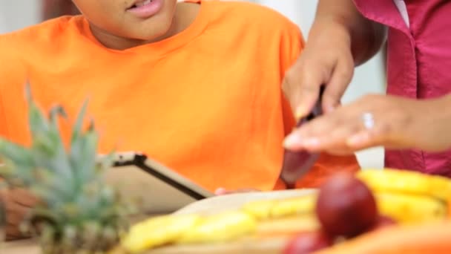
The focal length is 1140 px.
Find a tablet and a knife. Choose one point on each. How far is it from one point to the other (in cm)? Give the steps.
Tablet: at (153, 183), depth ≈ 160.4 cm
Knife: at (300, 157), depth ≈ 168.2 cm
Difference across the image ≈ 21.5 cm
Depth difference = 168.2 - 160.4 = 7.8 cm
Distance = √(difference across the image² + depth difference²) = √(21.5² + 7.8²) = 22.9 cm
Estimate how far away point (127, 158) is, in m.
1.51
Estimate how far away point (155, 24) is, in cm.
190.0
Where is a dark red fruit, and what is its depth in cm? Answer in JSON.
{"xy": [346, 206], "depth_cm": 119.7}
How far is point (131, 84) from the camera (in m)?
1.98
